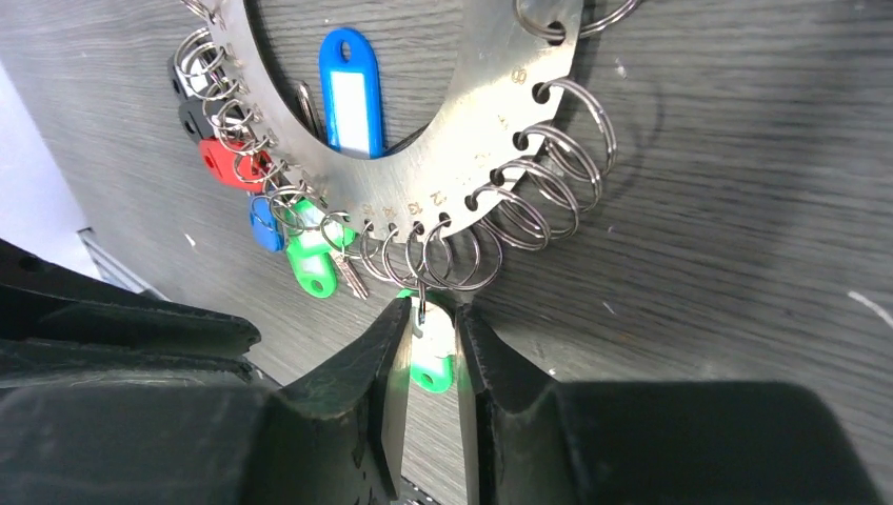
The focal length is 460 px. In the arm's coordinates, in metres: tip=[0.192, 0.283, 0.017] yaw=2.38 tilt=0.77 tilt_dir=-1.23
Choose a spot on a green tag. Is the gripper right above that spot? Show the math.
Green tag: pixel (431, 367)
Going straight down, the gripper lands at: (437, 309)
Offset right in the image ≈ -0.004 m
Offset up in the image ≈ -0.032 m
Image right, in the arm's axes = (cos(yaw), sin(yaw)) = (cos(2.38), sin(2.38)) = (-0.724, 0.690)
Image up, in the arm's axes = (-sin(yaw), cos(yaw)) = (-0.690, -0.724)
Move = offset right × image right + offset up × image up = -0.004 × (-0.724, 0.690) + (-0.032) × (-0.690, -0.724) = (0.025, 0.020) m
Target = tip + move = (0.192, 0.283) + (0.025, 0.020) = (0.217, 0.303) m
Length of the move = √(0.025² + 0.020²) = 0.032 m
Lined up (within 0.02 m)? 0.032 ≥ 0.02, so no
